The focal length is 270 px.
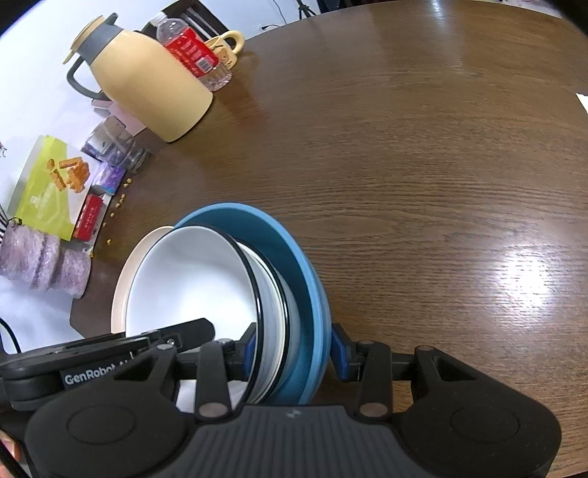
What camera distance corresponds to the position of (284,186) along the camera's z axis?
12.05 inches

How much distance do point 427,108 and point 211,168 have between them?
1.029ft

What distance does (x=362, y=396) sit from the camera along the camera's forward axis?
64mm

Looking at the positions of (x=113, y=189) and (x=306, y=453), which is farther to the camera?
(x=113, y=189)

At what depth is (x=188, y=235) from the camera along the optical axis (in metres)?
0.141

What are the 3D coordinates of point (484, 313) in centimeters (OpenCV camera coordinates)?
(15.3, 3.9, 17.9)

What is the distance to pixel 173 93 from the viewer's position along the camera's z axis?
15.30 inches

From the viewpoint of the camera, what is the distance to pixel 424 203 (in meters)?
0.228

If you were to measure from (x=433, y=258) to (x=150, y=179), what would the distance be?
0.515 m

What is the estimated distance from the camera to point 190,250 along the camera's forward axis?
0.152m

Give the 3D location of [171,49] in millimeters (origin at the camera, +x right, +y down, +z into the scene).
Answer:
(-234, -408, 354)

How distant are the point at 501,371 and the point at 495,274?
8.0 cm

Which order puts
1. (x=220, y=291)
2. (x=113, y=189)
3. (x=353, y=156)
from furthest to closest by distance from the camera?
(x=113, y=189), (x=353, y=156), (x=220, y=291)

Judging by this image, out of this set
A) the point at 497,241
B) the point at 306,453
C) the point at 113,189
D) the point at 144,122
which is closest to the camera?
the point at 306,453

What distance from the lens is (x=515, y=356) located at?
0.155m

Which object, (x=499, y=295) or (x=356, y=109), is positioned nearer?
(x=499, y=295)

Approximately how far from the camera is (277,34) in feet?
1.563

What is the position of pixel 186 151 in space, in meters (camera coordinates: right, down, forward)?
(-0.198, -0.207, 0.439)

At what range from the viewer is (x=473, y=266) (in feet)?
0.634

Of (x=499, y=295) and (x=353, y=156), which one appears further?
(x=353, y=156)

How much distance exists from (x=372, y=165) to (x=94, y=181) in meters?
0.619

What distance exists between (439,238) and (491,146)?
126mm

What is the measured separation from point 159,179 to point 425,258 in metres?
0.468
